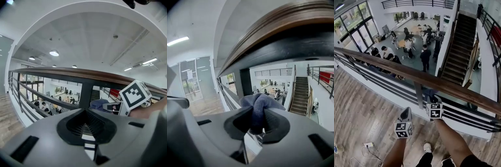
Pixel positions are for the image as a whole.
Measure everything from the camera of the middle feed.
Range to the surface at column 280, row 99? Answer in cm. Digits only.
538

I need to know if the surface at column 297, row 97 is closer than 100 centimetres to the camera.
No

What's the z-distance of the surface at column 293, row 104 from the camera? Answer in cm. Digits only.
283

Do you think the surface at column 223, row 58 or the surface at column 257, row 80 is closer to the camera?
surface at column 223, row 58

is the surface at column 223, row 54 closer than 700 centimetres to the camera
Yes

distance camera the surface at column 256, row 87
Answer in cm. Digits only.
977

How far from the surface at column 223, row 58 is the surface at column 293, row 104? Answer in cm. Digits only.
911

